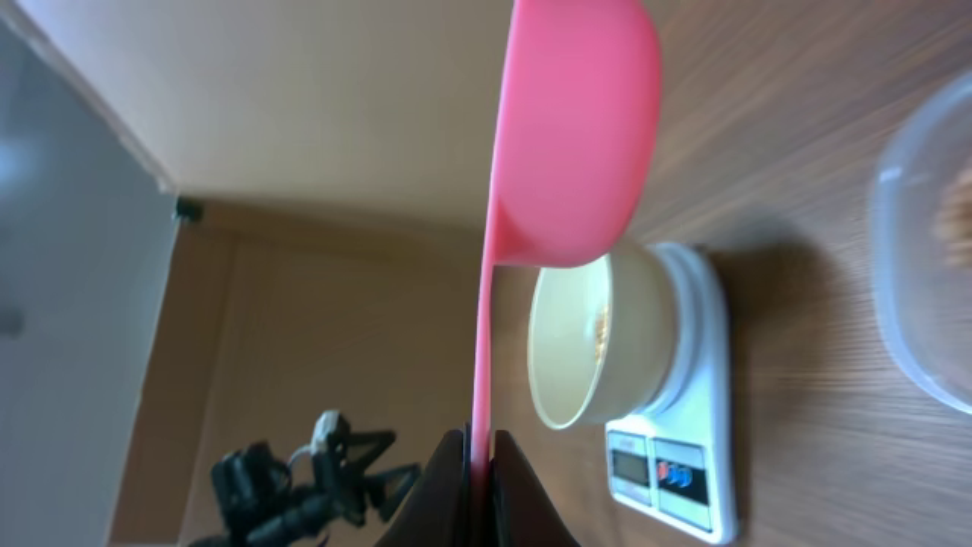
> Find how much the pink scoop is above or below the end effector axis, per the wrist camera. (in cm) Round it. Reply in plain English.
7 cm up.
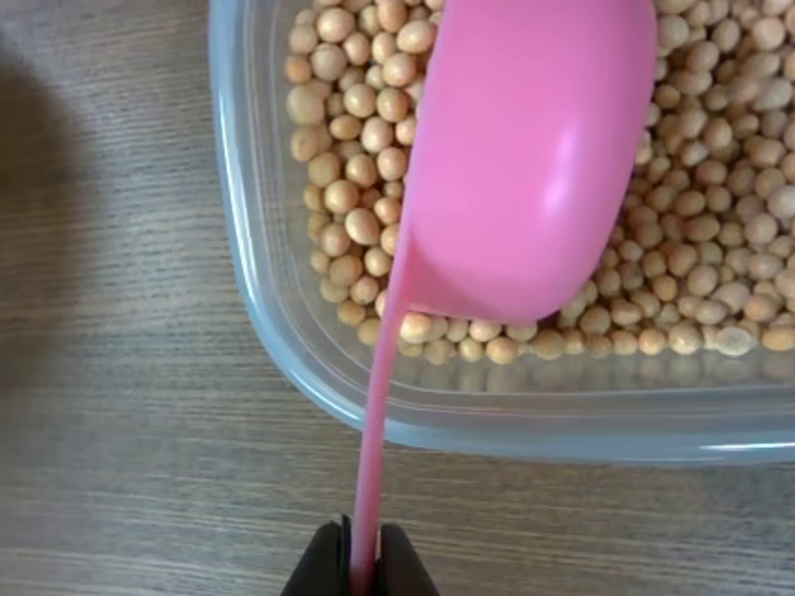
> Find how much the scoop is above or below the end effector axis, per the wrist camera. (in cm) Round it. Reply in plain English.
7 cm up.
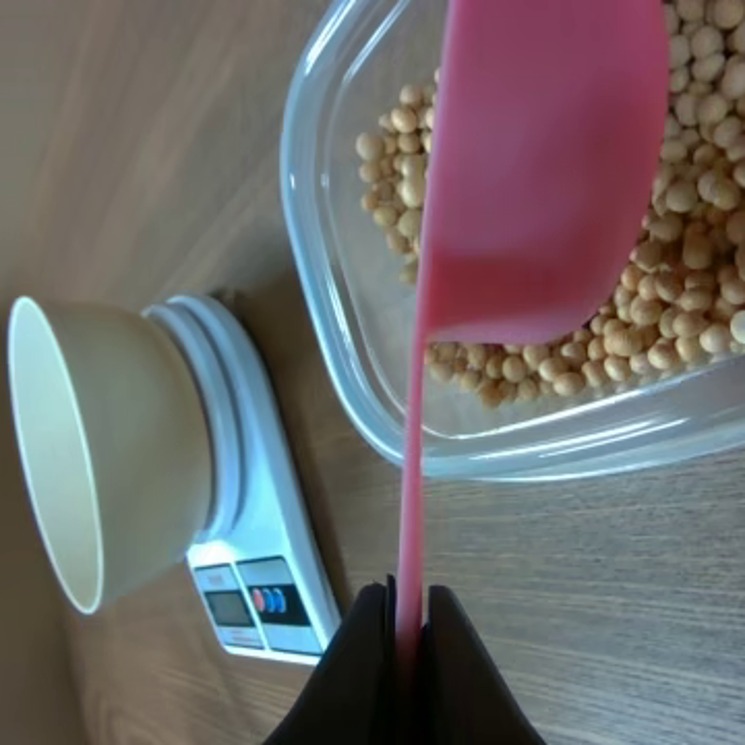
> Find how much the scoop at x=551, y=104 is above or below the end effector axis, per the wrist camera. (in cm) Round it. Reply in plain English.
7 cm up.
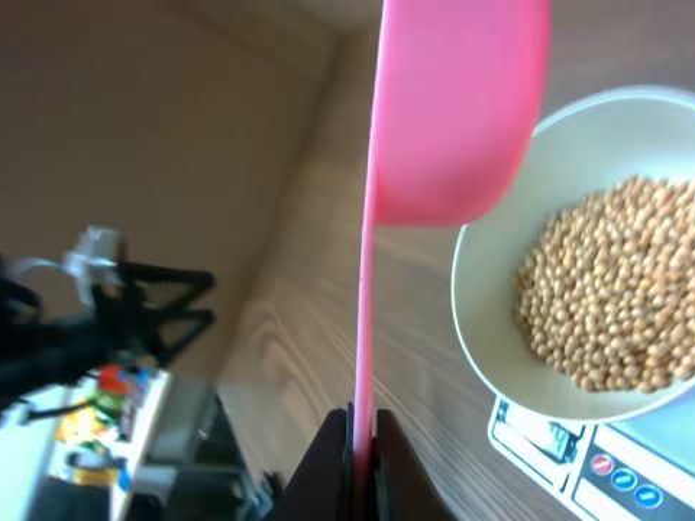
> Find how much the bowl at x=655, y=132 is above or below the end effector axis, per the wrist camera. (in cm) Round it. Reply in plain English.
3 cm up.
